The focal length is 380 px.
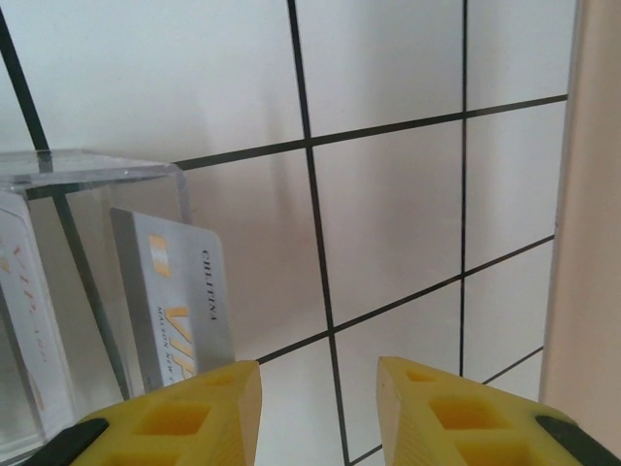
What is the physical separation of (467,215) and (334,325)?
0.109 metres

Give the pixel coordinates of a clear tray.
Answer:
[98,175]

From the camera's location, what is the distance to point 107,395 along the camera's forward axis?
6.11 inches

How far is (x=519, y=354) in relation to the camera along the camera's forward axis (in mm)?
306

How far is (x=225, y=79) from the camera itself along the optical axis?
15.0 cm

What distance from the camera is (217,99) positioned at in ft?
0.495

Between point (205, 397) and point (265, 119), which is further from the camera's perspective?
point (265, 119)

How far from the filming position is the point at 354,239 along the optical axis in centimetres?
20.0

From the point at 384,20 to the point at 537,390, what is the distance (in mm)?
328

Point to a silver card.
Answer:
[170, 311]

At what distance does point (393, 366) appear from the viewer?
0.269ft

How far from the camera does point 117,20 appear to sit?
12.9 centimetres

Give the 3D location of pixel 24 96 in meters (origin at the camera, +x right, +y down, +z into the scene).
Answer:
(-0.092, -0.045, 0.122)

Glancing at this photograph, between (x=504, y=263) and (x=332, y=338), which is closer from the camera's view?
(x=332, y=338)

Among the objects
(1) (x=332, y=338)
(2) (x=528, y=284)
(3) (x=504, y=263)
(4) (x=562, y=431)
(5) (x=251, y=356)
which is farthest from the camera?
(2) (x=528, y=284)

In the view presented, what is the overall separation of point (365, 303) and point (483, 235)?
9.7cm

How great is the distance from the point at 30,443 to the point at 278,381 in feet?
0.345

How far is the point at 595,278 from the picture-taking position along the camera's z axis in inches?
11.35

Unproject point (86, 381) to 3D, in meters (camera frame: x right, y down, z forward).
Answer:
(-0.088, 0.057, 0.150)
